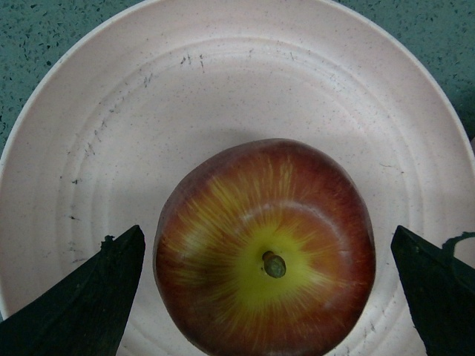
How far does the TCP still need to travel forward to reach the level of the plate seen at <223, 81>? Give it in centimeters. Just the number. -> 8.4
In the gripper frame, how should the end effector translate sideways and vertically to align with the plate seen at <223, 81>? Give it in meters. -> 0.017 to the left; 0.035 up
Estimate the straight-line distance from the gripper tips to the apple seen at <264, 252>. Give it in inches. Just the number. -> 0.7
